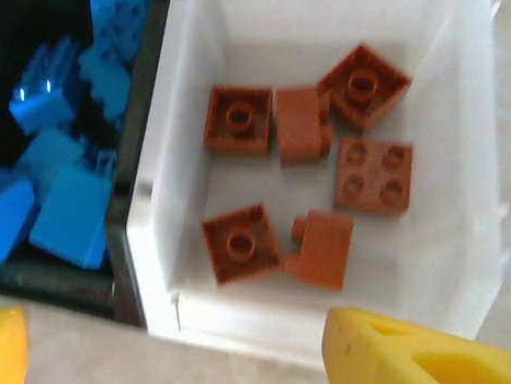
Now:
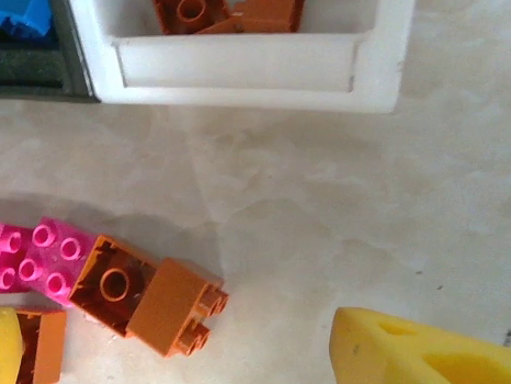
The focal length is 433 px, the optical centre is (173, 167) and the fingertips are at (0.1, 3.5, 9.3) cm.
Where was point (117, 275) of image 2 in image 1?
out of view
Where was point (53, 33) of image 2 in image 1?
[107, 267]
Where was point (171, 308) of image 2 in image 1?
out of view
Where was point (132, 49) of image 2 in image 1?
[190, 303]
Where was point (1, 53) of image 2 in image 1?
[52, 277]
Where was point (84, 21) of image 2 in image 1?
[149, 286]
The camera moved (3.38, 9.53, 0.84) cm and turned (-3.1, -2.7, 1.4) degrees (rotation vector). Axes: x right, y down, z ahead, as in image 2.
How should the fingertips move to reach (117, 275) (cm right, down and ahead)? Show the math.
Same point in image 1: out of view, so can't triangulate
Depth by eye ≈ 18.4 cm
Right of the camera = (x - centre x) × depth / focal length = (117 - 173) × 18.4 / 433 = -2.4 cm
Down from the camera = (y - centre y) × depth / focal length = (275 - 167) × 18.4 / 433 = 4.6 cm
From the fingertips = (right, down, depth) - fingertips = (-2.4, 4.6, 18.4) - (0.1, 3.5, 9.3) = (-2.5, 1.1, 9.1) cm
Is that point where the fingertips would close? no
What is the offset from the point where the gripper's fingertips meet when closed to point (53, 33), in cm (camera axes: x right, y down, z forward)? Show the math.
Same point in image 1: (107, 267)
Lens distortion: small
With the camera's turn undone = (107, 267) rotated by (3.1, 2.7, -1.4) degrees = (130, 243)
Disparity in y = 243 - 33 = 210 px
Pixels from centre = 243 - 167 = 76 px
Depth = (focal length × move down - pixels from centre × move ahead) / disparity = (433 × 9.53 - 76 × 0.84) / 210 = (4126.49 - 63.84) / 210 = 4062.65 / 210 = 19.3 cm
Right of the camera = (x - centre x) × depth / focal length = (53 - 173) × 19.3 / 433 = -5.3 cm
Down from the camera = (y - centre y) × depth / focal length = (33 - 167) × 19.3 / 433 = -6.0 cm
From the fingertips = (right, down, depth) - fingertips = (-5.3, -6.0, 19.3) - (0.1, 3.5, 9.3) = (-5.4, -9.5, 10.0) cm
Is that point where the fingertips would close? no
